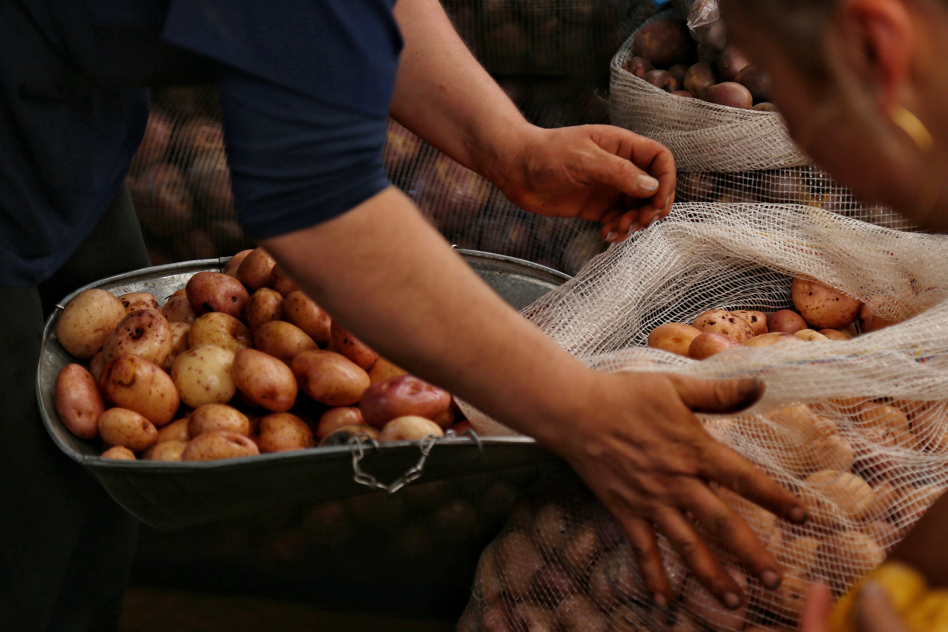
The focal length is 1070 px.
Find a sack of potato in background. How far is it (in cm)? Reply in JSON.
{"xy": [718, 120], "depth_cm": 128.3}
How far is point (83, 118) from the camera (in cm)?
88.4
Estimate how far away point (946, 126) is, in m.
0.635
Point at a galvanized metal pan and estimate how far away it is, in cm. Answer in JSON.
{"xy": [275, 470], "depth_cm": 78.9}
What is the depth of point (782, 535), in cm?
80.1
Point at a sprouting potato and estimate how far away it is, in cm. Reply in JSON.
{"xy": [88, 322], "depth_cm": 99.2}
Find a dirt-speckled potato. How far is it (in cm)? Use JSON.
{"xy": [139, 388], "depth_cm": 93.9}
